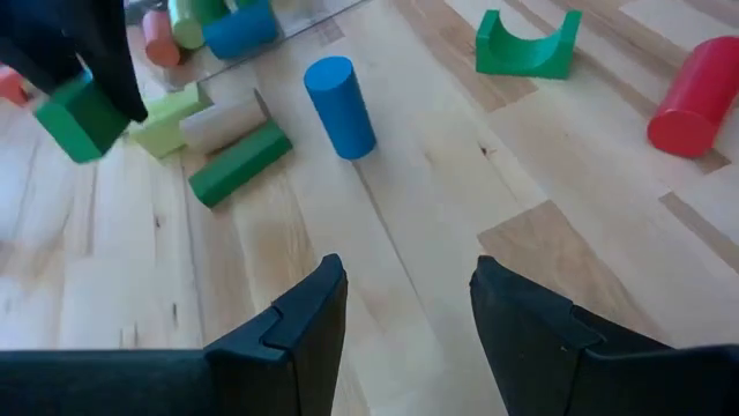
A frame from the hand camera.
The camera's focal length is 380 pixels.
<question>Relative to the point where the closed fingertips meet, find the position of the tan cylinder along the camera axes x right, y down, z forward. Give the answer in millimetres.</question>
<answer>(-122, -85, 162)</answer>
